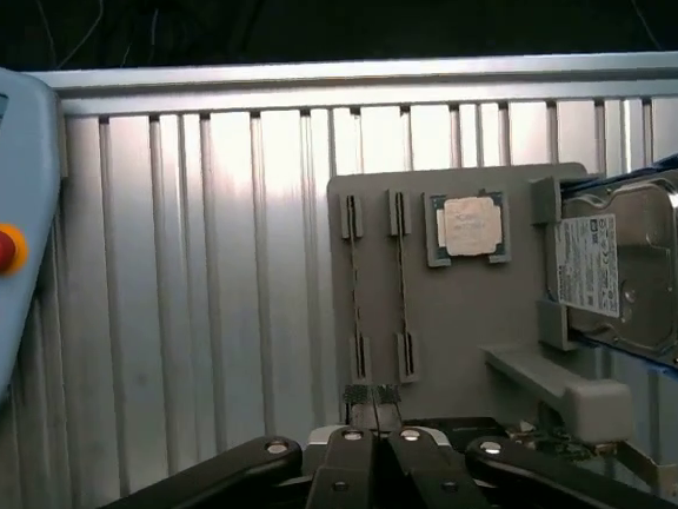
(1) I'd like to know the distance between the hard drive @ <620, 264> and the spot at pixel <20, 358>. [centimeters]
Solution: 43.3 cm
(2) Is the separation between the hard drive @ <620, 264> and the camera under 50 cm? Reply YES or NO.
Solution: YES
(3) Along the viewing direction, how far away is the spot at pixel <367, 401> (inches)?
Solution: 5.5 in
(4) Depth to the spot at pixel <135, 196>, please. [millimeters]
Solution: 365 mm
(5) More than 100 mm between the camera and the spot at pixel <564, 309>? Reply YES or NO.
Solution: YES
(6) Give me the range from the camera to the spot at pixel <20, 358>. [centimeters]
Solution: 36.4 cm
